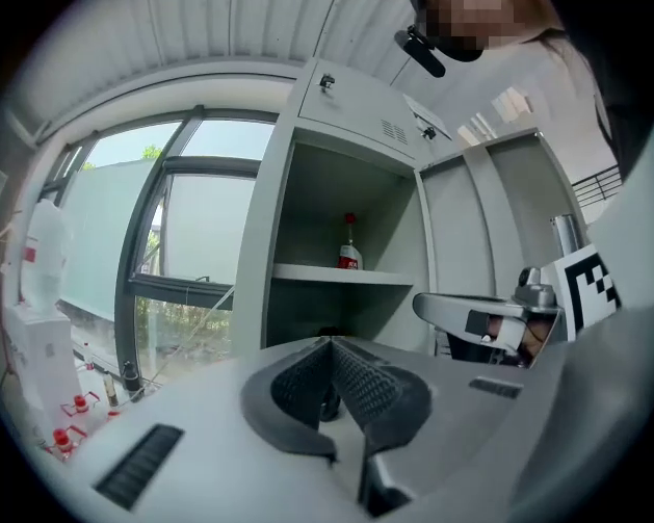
Query: Out of the red label at (348, 263) and the surface at (423, 206), which is closer in?
Result: The surface at (423, 206)
Query: Out of the surface at (341, 139) and the surface at (288, 232), which is closer in?
Result: The surface at (341, 139)
Query: Out of the surface at (424, 183) and the surface at (292, 255), which is closer in?
Result: The surface at (424, 183)
Query: How far into the scene is the surface at (463, 287), counting from the camera?
Result: Approximately 19.2 centimeters
Query: Find the depth of the surface at (277, 270).
Result: Approximately 21.1 centimeters
